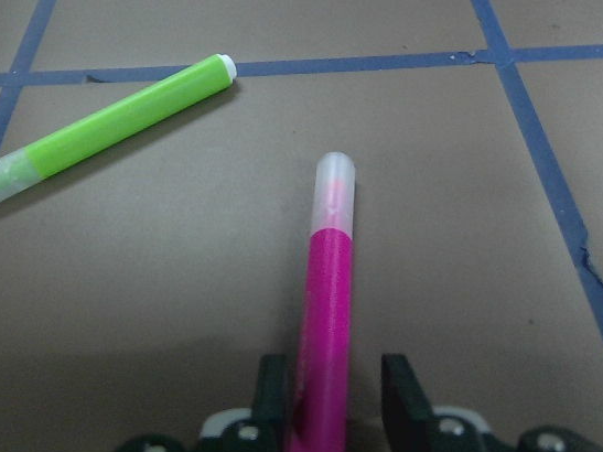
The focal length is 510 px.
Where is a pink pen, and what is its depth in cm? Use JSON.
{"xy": [316, 440], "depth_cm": 14.1}
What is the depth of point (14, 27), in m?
0.28
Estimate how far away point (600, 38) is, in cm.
25.7
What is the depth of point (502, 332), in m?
0.17
